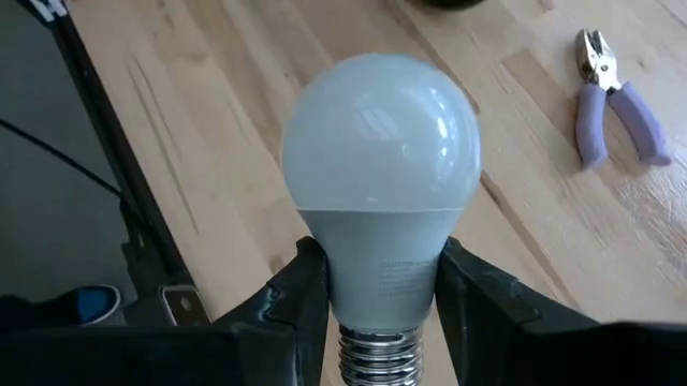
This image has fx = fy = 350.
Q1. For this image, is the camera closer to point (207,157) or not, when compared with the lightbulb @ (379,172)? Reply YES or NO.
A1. NO

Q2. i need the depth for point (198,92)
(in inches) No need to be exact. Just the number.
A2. 12

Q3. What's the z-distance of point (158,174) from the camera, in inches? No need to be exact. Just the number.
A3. 11

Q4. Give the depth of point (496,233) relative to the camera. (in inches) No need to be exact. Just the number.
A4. 11

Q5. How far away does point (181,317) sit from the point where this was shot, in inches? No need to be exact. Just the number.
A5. 9

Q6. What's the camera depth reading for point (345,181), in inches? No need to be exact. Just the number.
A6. 3

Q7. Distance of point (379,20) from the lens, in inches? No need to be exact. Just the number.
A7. 13

